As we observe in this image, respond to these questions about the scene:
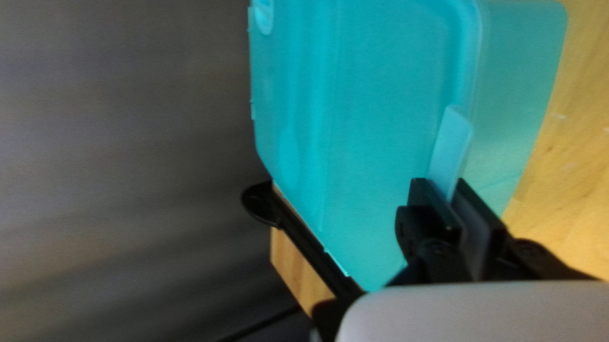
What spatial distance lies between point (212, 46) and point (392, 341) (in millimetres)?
575

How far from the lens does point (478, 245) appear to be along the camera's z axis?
0.125 meters

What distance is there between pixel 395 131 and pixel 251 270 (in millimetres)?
754

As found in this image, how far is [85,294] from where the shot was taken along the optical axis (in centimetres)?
66.0

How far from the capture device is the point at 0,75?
450 millimetres

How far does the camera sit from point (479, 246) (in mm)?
124

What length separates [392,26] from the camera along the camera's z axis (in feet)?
0.537

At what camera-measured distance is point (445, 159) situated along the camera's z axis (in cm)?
13.9

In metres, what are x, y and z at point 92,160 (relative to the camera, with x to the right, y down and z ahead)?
(-0.335, -0.016, 0.561)

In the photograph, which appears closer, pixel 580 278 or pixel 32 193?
pixel 580 278

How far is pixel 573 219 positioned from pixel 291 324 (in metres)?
0.847

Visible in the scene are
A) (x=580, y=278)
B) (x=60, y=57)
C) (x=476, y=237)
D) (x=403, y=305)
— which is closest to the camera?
(x=403, y=305)

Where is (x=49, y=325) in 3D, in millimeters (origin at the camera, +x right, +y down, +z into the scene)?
(-474, 288, 651)

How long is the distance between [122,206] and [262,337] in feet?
1.661

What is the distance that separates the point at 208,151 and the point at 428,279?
0.595 m

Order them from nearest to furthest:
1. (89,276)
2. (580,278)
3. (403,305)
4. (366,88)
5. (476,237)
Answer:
(403,305) → (580,278) → (476,237) → (366,88) → (89,276)

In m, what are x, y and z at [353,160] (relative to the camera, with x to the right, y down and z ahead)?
(0.028, -0.006, 0.210)

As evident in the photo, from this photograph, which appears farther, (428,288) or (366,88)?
(366,88)

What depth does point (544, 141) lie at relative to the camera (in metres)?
0.210

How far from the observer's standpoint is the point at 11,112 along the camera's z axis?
0.474 m

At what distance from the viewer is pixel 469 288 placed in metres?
0.079

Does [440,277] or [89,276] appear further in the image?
[89,276]

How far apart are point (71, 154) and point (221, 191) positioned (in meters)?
0.267
